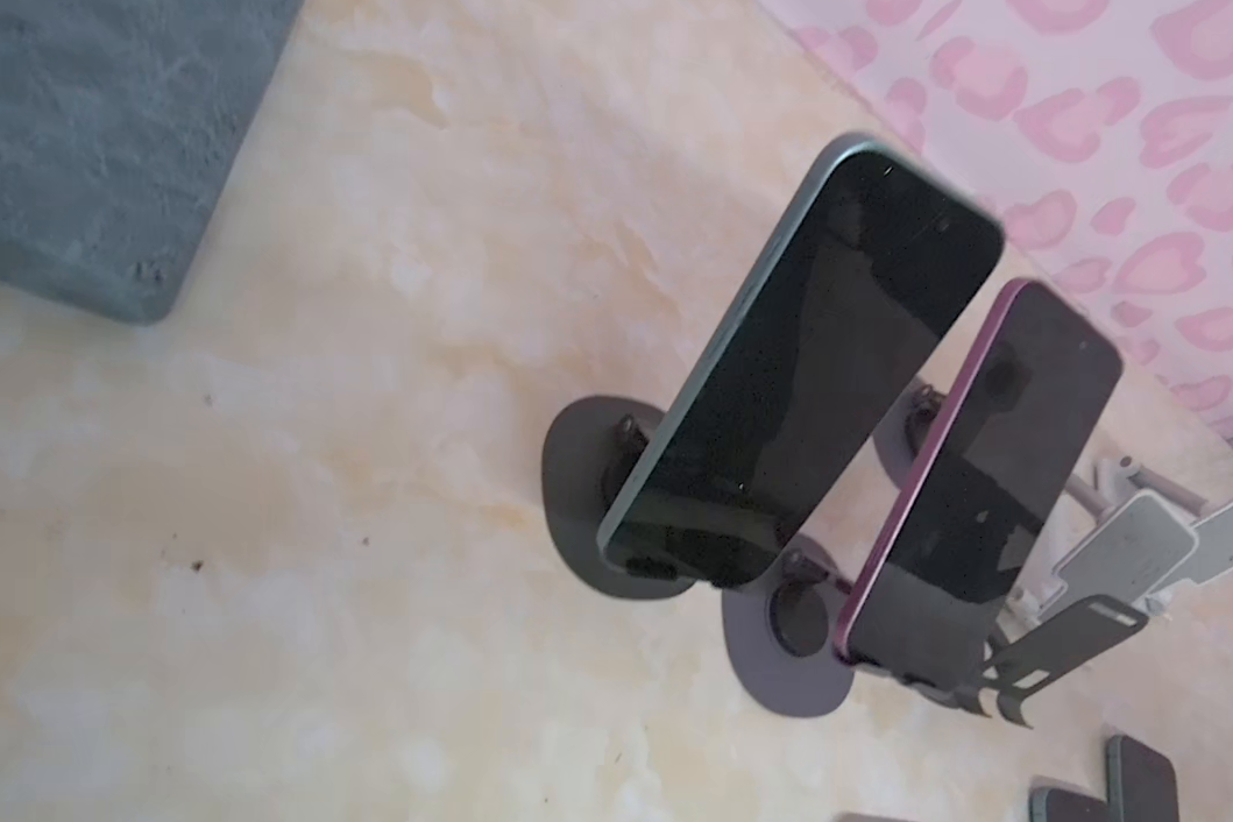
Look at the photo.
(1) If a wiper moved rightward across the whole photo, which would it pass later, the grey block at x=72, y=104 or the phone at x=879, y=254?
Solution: the phone
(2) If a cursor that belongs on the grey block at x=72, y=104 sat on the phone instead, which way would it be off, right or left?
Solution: right
